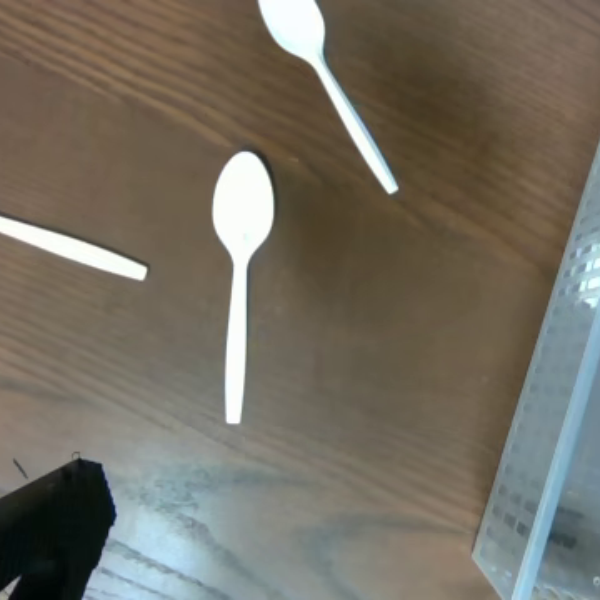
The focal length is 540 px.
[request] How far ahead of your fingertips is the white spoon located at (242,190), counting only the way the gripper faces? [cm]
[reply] About 27.0 centimeters.
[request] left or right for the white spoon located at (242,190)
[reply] Left.
